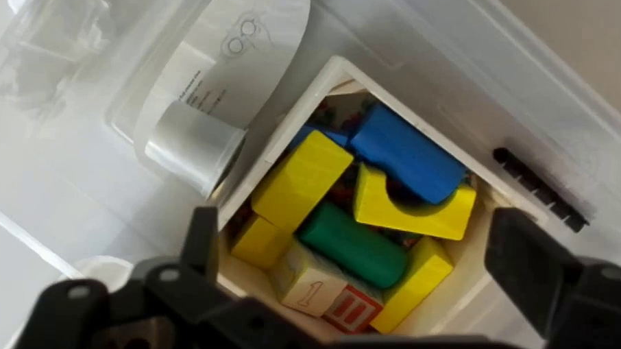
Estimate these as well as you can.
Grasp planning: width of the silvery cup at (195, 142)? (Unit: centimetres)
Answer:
About 4.7 centimeters, judging by the image.
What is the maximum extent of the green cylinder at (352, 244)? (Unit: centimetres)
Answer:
Approximately 6.6 centimeters.
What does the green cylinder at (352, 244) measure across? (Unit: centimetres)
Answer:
2.9 centimeters or so.
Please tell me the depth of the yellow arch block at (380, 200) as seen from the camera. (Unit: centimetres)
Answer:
Somewhere near 28.4 centimeters.
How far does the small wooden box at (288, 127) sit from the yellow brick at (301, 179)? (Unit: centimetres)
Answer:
approx 4.6 centimeters
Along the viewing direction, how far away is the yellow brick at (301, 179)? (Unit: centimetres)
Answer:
Its depth is about 28.8 centimeters.
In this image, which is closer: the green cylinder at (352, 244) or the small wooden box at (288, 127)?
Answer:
The small wooden box is closer.
